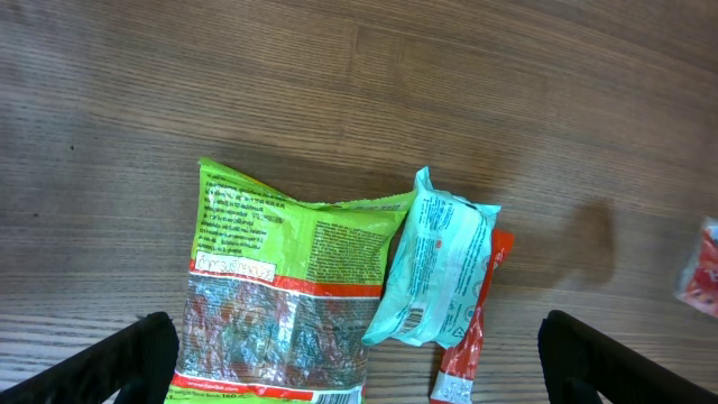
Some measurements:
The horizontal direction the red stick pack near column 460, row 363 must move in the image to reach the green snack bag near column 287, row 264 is left.
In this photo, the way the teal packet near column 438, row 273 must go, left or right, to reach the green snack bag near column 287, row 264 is left.
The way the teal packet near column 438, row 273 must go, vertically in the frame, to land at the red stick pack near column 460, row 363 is down.
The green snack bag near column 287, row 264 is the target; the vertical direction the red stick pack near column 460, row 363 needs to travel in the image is up.
